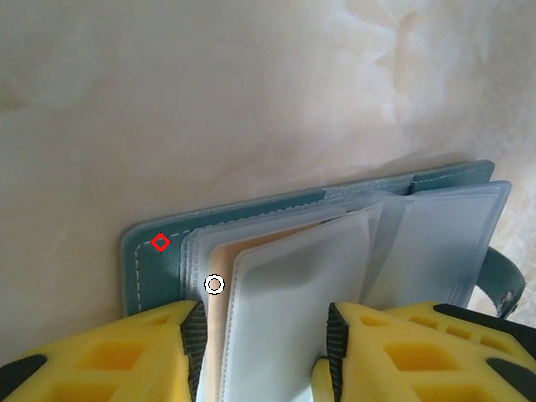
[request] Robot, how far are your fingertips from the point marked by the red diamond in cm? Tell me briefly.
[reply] 3.4 centimetres in a straight line.
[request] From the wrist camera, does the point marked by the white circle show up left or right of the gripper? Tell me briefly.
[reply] Left, as far as I can tell.
